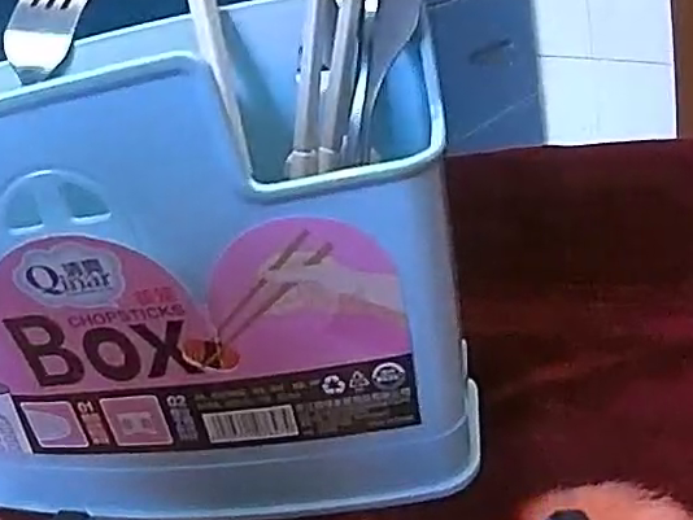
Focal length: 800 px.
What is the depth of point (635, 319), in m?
0.293
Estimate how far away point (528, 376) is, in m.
0.276
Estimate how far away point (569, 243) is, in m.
0.358
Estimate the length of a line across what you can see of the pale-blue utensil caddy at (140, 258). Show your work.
Real span ~ 15.6 cm
Endpoints: (103, 35), (184, 518)
Span in pixels = sqrt((184 - 103)**2 + (518 - 35)**2) = 490 px
